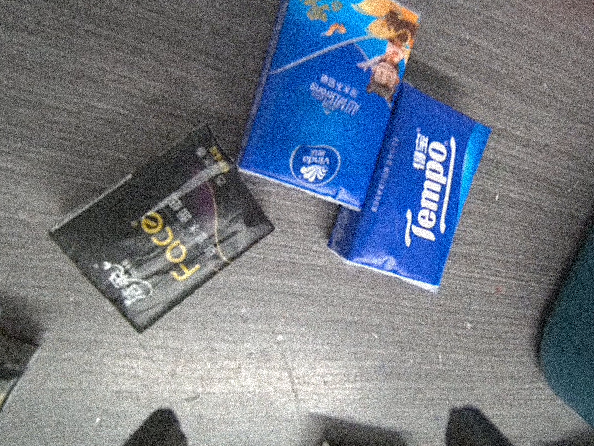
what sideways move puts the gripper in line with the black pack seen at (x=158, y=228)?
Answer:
It comes to 5.2 cm left.
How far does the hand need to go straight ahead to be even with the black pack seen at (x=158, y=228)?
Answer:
Looks like 5.9 cm.
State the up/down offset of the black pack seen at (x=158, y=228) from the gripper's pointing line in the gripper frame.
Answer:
Shift 1.9 cm up to line up.
